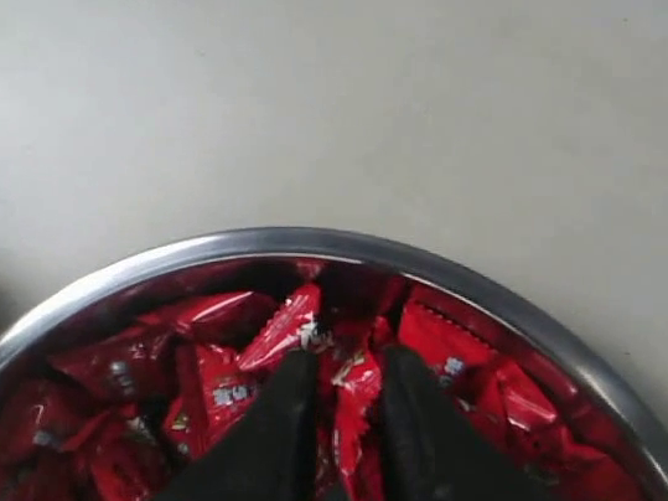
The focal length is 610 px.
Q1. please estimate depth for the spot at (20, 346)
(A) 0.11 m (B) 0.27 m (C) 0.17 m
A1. C

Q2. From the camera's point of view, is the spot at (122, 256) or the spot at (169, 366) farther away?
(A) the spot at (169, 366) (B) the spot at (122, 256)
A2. B

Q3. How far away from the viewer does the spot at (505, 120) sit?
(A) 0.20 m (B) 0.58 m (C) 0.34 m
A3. A

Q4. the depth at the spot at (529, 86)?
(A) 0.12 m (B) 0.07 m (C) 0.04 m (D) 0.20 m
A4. D

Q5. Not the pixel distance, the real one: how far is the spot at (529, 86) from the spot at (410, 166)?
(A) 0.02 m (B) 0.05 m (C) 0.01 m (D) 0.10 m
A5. B

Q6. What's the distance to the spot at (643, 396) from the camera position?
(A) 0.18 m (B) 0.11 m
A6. A

